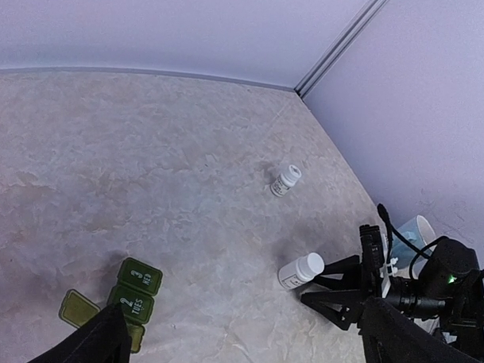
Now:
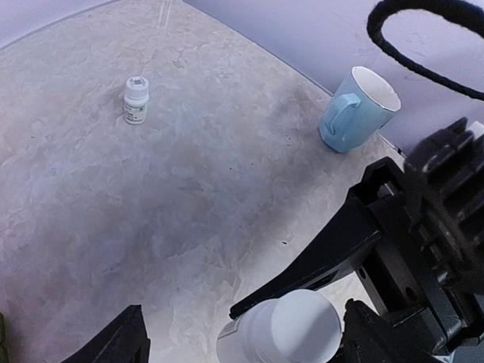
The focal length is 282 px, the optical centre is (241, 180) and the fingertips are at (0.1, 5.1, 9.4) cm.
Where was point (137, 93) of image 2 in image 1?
[293, 177]
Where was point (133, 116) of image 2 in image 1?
[280, 190]
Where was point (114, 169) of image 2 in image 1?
[260, 219]
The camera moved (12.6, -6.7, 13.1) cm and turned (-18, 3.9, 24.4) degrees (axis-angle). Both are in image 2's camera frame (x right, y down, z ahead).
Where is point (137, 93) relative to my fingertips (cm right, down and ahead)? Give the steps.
Same point in image 1: (293, 177)
Lens distortion: too large to triangulate
Depth ≈ 27.6 cm
Right of the camera ≈ -11.2 cm
Down from the camera ≈ -9.3 cm
Offset = (right, down, depth) − fingertips = (-11.2, -9.3, 27.6) − (0.1, 5.1, 9.4) = (-11.3, -14.4, 18.2) cm
Would the fingertips close on that exact spot? no
